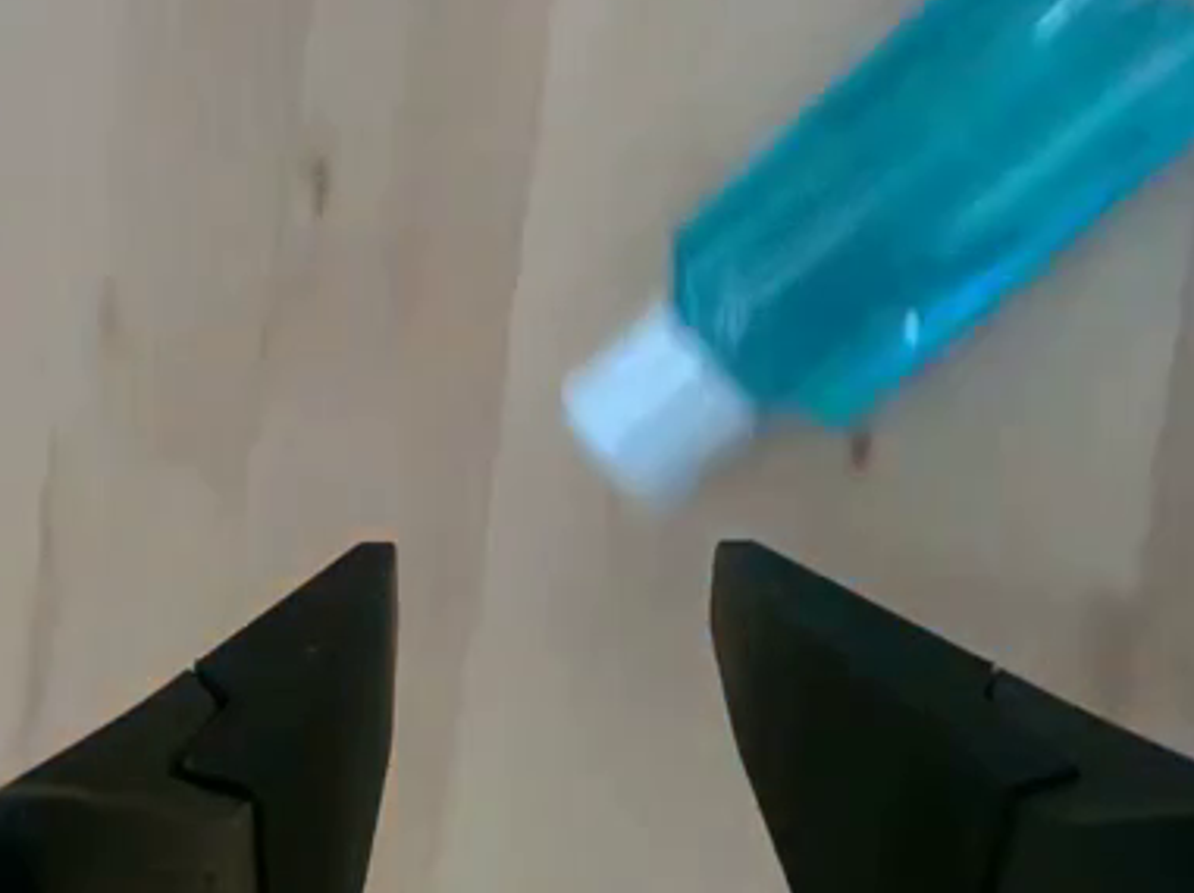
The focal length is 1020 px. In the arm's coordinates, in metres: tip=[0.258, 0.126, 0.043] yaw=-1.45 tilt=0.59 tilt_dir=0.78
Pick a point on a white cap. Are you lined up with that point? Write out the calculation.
White cap: at (659, 415)
Spot straight below the gripper: (653, 553)
Error right in the picture: about 0.005 m
Error up in the picture: about 0.019 m
Picture right, in the arm's axes = (cos(yaw), sin(yaw)) = (cos(-1.45), sin(-1.45)) = (0.121, -0.993)
Picture up, in the arm's axes = (-sin(yaw), cos(yaw)) = (0.993, 0.121)
Move = error right * picture right + error up * picture up = 0.005 * (0.121, -0.993) + 0.019 * (0.993, 0.121) = (0.019, -0.003) m
New position = tip + move = (0.258, 0.126) + (0.019, -0.003) = (0.277, 0.123) m
Distance to move = sqrt(0.019^2 + (-0.003)^2) = 0.019 m
Lined up (within 0.02 m)? 0.019 < 0.02, so yes
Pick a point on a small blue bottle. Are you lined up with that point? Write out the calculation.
Small blue bottle: at (1057, 73)
Spot straight below the gripper: (653, 553)
Error right in the picture: about 0.056 m
Error up in the picture: about 0.060 m
Picture right, in the arm's axes = (cos(yaw), sin(yaw)) = (cos(-1.45), sin(-1.45)) = (0.121, -0.993)
Picture up, in the arm's axes = (-sin(yaw), cos(yaw)) = (0.993, 0.121)
Move = error right * picture right + error up * picture up = 0.056 * (0.121, -0.993) + 0.060 * (0.993, 0.121) = (0.066, -0.048) m
New position = tip + move = (0.258, 0.126) + (0.066, -0.048) = (0.324, 0.078) m
Distance to move = sqrt(0.066^2 + (-0.048)^2) = 0.082 m
Lined up (within 0.02 m)? 0.082 >= 0.02, so no
